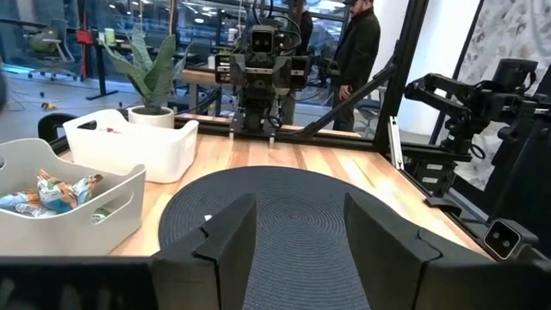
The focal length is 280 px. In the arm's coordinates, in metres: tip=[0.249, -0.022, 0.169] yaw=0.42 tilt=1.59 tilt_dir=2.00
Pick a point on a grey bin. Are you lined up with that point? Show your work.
Grey bin: at (64, 233)
Going straight down, the gripper lands: below the picture
Gap right in the picture ≈ -0.193 m
Gap up in the picture ≈ 0.120 m
Picture right, in the arm's axes = (cos(yaw), sin(yaw)) = (cos(0.42), sin(0.42)) = (0.913, 0.408)
Picture up, in the arm's axes = (-sin(yaw), cos(yaw)) = (-0.408, 0.913)
Move = gap right × picture right + gap up × picture up = -0.193 × (0.913, 0.408) + 0.120 × (-0.408, 0.913) = (-0.225, 0.031) m
Target = tip + move = (0.249, -0.022) + (-0.225, 0.031) = (0.024, 0.009) m
Length of the move = √((-0.225)² + 0.031²) = 0.227 m
Lined up (within 0.02 m)? 0.227 ≥ 0.02, so no
